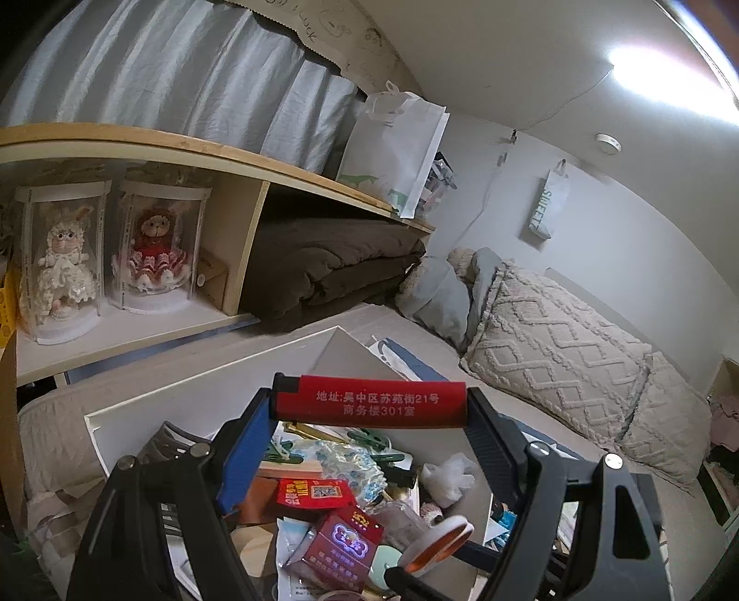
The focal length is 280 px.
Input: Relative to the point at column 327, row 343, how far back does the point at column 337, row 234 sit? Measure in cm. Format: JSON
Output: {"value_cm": 20.9}
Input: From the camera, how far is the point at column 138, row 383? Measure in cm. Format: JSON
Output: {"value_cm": 28.0}
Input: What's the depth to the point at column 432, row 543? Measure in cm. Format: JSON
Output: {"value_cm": 13.1}
